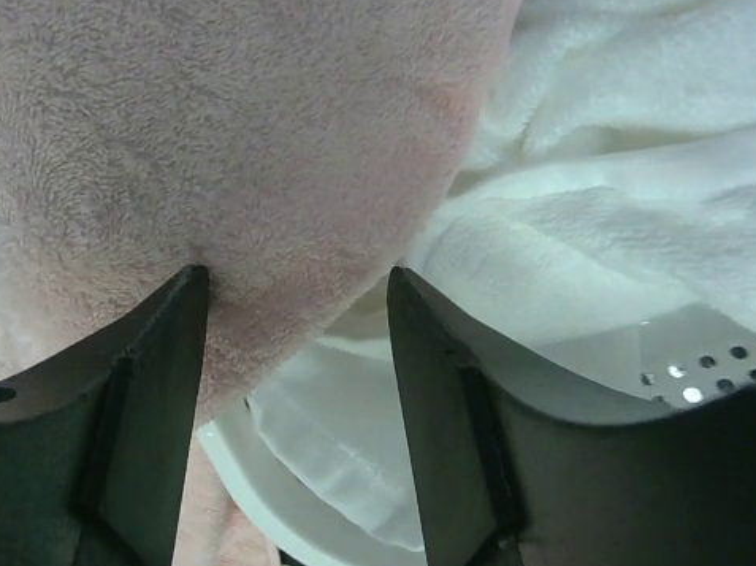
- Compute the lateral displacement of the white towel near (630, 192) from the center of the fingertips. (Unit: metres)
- Around 0.090m to the right.
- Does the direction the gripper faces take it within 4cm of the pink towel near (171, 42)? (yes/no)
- No
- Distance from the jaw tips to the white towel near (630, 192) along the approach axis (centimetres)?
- I'd say 2.8cm.
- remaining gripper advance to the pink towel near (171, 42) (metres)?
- That'd be 0.037m.
